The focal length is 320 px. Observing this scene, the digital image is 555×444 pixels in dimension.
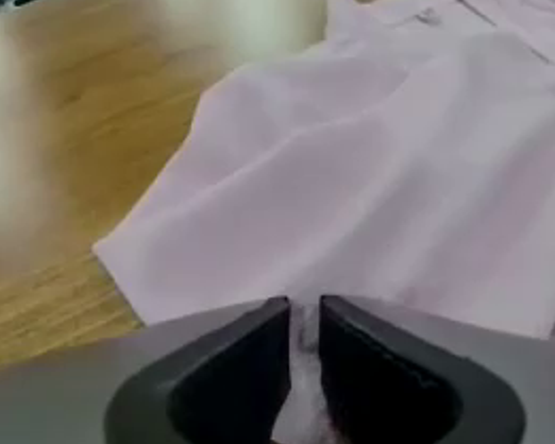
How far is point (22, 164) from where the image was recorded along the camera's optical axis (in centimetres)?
16.7

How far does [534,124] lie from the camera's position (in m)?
0.157

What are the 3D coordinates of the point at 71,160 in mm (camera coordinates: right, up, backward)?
(-120, 31, -168)

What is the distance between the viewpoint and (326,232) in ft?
0.414

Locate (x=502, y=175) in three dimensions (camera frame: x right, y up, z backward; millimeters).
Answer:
(110, 18, -136)

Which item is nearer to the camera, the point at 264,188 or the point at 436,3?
the point at 264,188

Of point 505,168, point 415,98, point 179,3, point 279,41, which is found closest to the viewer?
point 505,168

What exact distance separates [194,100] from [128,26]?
6.30 inches

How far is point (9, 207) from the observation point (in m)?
0.152

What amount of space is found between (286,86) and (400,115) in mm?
64

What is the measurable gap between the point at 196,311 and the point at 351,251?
0.061 metres

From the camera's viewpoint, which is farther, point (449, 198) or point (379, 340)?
point (449, 198)

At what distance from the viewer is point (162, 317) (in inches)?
4.58

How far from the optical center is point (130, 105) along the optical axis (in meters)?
0.192

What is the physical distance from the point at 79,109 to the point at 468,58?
0.925 ft

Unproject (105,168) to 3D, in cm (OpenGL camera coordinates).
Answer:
(-9.4, 2.6, -16.3)

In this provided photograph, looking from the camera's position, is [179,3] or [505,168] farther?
[179,3]

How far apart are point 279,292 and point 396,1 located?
0.994 feet

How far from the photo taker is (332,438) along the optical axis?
11.6 centimetres

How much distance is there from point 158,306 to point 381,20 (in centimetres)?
27.8

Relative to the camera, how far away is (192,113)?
18.4 centimetres

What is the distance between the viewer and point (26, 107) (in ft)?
0.651

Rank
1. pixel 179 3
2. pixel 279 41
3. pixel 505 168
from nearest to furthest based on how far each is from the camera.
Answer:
pixel 505 168 → pixel 279 41 → pixel 179 3
